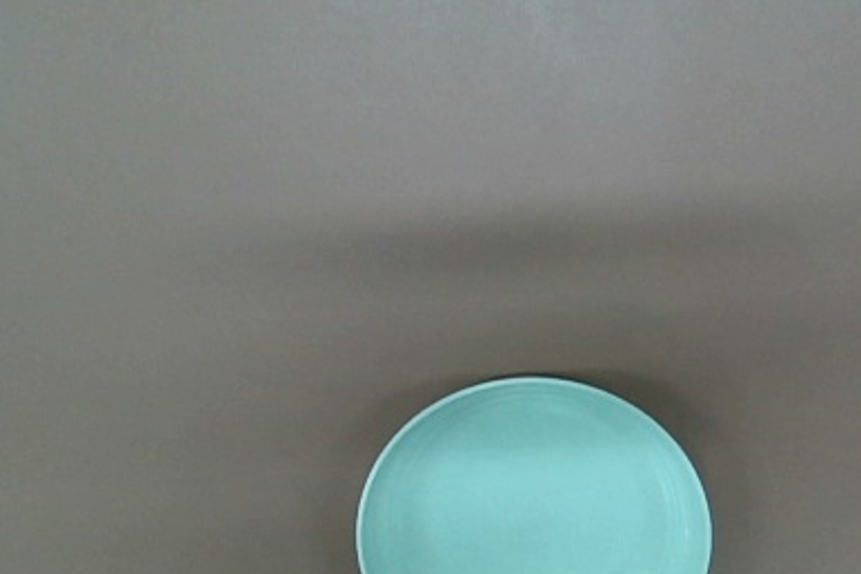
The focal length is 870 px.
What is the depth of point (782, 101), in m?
0.443
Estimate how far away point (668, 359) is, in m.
0.480
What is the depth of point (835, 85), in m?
0.440
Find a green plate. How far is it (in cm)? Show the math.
Location: (532, 517)
Opposite edges: (357, 536), (710, 536)
Size in pixels = 710 - 357 = 353 px
True size ≈ 19.9 cm
Distance = focal length × true size / size in pixels = 870 × 19.9 / 353 = 49.0 cm
